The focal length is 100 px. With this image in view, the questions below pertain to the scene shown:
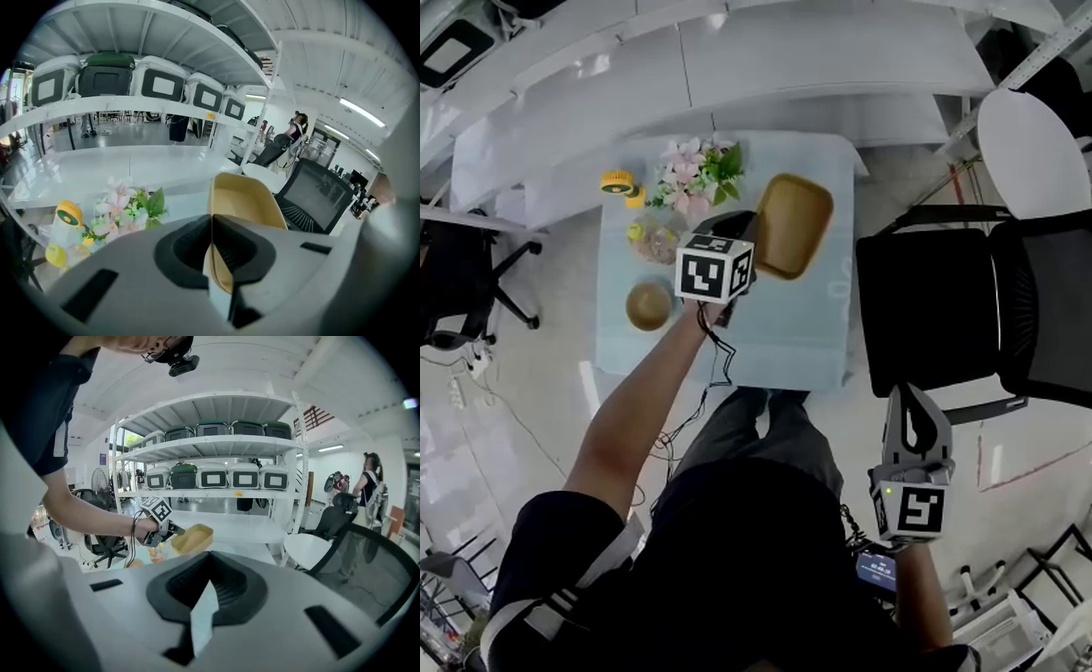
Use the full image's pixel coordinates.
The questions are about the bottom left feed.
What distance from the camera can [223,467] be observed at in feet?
2.919

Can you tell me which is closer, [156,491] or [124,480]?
[156,491]

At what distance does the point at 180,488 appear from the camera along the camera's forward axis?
975 mm

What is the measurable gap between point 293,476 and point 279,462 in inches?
9.78

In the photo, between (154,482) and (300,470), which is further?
(300,470)

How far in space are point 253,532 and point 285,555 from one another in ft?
1.453

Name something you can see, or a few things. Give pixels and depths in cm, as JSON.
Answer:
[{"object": "dish", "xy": [192, 538], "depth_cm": 41.7}]

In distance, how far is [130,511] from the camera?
2.725 metres

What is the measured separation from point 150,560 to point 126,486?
460.8cm

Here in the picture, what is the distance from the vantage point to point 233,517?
126.9cm

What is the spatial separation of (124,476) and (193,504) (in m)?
3.301

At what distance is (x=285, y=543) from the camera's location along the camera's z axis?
2.018 feet

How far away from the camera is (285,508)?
110.3cm

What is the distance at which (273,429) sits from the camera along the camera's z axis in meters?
0.659

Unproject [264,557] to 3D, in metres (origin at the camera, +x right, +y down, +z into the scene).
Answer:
(0.686, 0.691, 1.050)

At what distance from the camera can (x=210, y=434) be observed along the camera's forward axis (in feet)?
2.428

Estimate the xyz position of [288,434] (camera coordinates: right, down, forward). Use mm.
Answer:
(698, -606, 636)

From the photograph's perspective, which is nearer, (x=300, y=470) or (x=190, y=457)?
(x=190, y=457)
